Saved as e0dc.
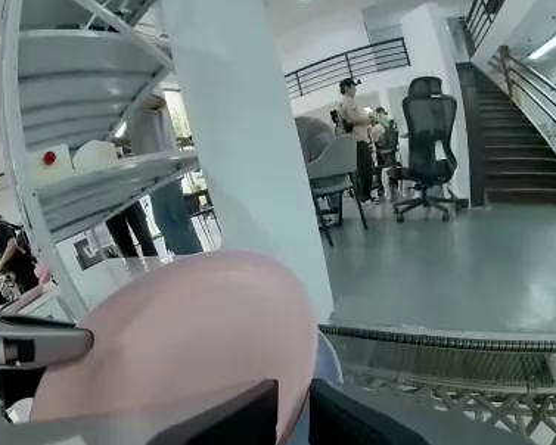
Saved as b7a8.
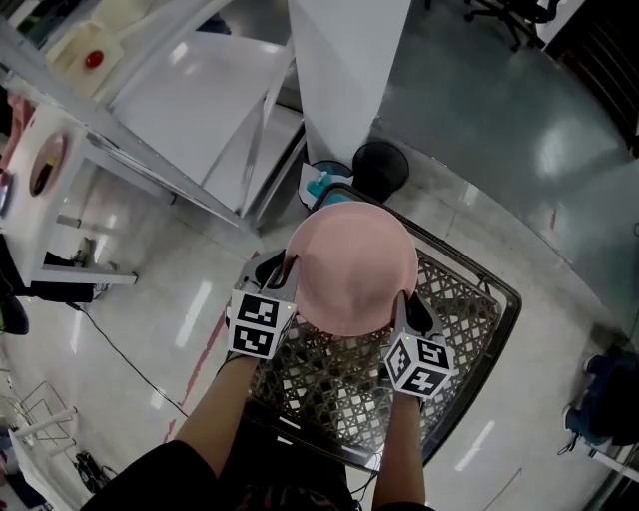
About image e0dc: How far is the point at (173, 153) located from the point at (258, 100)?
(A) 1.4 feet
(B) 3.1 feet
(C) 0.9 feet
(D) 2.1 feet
C
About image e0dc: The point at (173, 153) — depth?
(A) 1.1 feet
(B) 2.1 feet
B
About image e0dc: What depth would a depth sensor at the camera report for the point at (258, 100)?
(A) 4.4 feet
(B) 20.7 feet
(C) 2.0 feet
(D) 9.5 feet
C
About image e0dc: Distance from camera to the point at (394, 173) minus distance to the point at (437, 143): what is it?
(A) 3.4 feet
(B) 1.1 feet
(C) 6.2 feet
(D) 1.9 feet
B
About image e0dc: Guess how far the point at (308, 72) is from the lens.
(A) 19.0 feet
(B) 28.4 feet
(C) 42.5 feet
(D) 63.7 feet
A
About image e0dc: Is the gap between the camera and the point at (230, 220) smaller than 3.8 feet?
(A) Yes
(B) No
A
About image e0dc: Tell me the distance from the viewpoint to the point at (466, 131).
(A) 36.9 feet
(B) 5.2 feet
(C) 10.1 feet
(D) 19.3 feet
B
